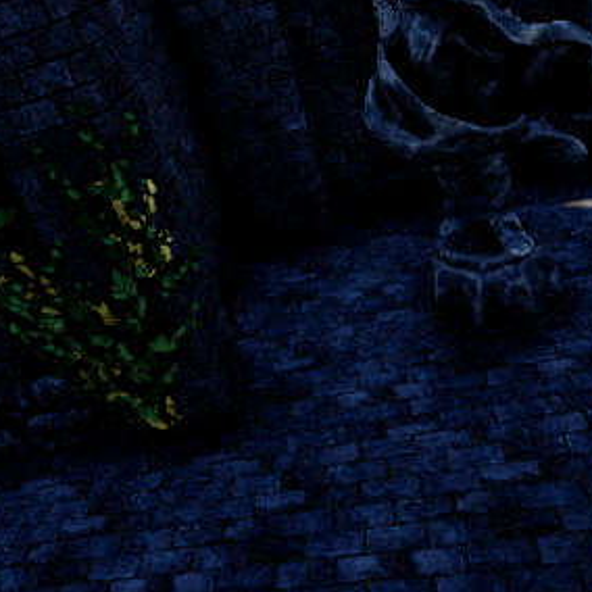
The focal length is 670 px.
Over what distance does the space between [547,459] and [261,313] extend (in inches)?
125

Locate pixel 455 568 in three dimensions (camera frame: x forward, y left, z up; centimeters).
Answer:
(384, -88, -152)

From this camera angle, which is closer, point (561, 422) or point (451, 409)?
point (561, 422)

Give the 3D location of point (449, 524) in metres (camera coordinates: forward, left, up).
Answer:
(4.09, -0.90, -1.36)

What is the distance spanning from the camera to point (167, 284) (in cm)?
451

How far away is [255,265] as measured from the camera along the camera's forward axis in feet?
25.1

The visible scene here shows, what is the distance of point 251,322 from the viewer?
6.63 metres

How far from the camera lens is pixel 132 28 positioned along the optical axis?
18.1 ft

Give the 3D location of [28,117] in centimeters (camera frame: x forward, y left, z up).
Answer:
(397, 165, 110)

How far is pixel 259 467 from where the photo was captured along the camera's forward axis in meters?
4.89

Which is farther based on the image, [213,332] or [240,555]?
[213,332]

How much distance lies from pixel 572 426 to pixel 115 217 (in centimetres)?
325

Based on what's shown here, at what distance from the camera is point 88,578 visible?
4414mm

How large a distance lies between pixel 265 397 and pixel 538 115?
4.19m

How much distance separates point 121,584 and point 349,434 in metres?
1.85

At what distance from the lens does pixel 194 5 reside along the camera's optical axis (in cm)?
638

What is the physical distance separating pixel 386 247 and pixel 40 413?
3.85m

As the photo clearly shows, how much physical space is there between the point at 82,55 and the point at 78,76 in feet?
0.40

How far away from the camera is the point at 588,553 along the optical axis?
373 centimetres

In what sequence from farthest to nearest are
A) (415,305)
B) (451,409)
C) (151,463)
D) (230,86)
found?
1. (230,86)
2. (415,305)
3. (151,463)
4. (451,409)

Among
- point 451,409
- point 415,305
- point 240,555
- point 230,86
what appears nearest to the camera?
point 240,555

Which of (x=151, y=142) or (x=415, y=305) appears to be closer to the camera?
(x=151, y=142)

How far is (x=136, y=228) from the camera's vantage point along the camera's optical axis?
430 cm
